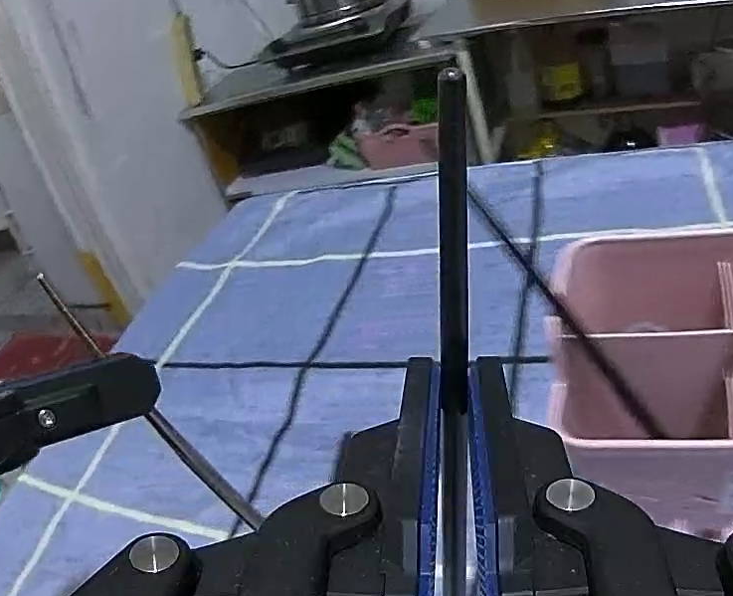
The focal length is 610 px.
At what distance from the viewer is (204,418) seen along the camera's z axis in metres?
0.47

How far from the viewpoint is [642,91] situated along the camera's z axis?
1400 mm

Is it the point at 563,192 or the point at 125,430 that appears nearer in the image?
the point at 125,430

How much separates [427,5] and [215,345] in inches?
54.54

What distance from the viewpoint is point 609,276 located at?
0.27m

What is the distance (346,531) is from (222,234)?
0.68 meters

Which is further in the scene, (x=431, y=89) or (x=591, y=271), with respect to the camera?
(x=431, y=89)

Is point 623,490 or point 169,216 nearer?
point 623,490

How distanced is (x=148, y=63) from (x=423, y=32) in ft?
2.22

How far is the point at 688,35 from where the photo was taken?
1315 mm

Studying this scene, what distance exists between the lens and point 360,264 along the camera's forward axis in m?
0.58

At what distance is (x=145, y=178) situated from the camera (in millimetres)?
1413

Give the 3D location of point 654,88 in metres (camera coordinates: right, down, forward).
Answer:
(0.735, -0.531, 1.380)

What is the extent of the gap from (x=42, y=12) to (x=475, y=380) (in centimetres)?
139.1

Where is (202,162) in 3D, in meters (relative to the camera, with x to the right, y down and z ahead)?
(-0.445, -0.350, 1.573)

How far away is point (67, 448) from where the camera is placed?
482mm

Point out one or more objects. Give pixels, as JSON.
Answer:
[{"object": "black chopstick", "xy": [452, 233]}]

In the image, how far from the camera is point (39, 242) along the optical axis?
1.96 meters
